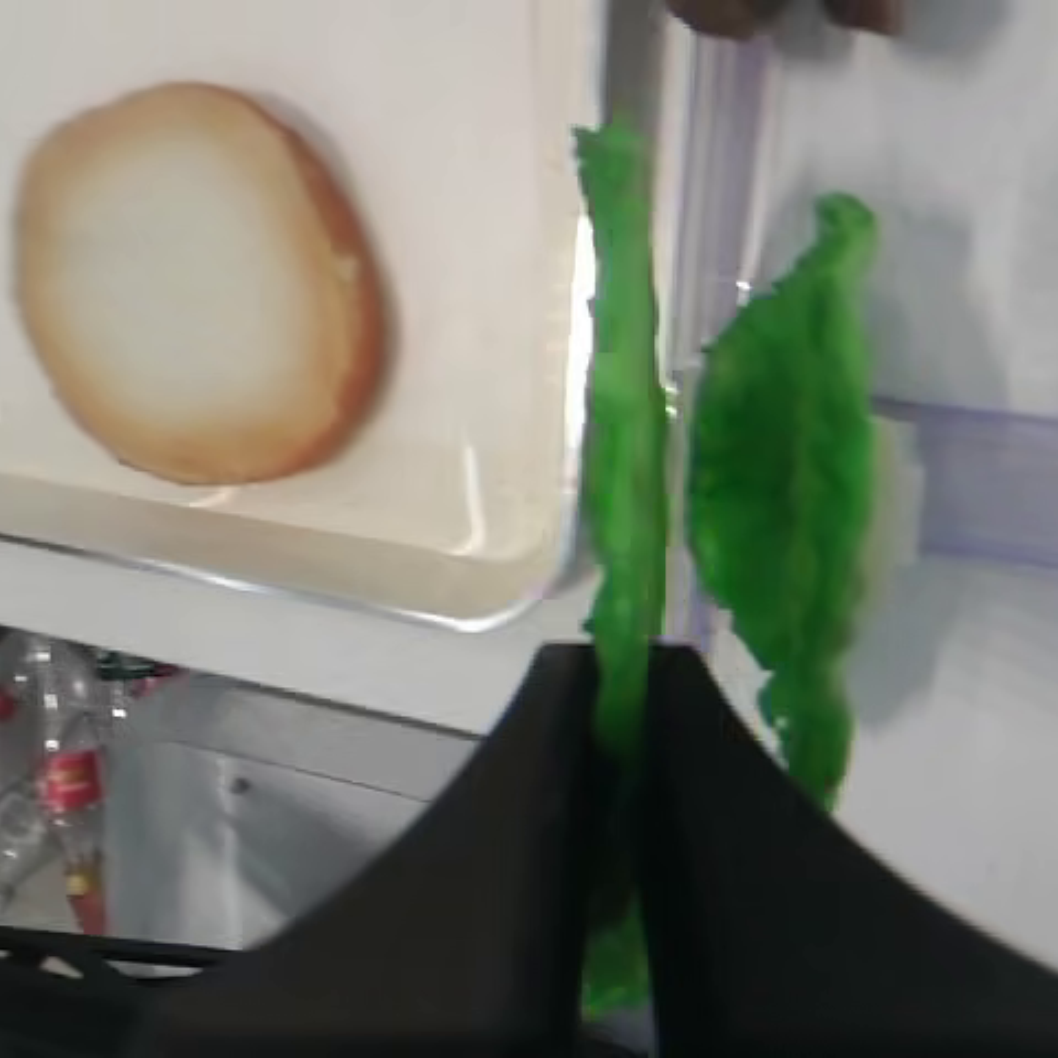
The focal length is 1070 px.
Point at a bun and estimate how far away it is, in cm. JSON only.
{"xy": [199, 281], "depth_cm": 26.3}
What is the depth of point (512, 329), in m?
0.262
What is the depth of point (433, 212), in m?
0.260
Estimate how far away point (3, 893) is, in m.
1.140
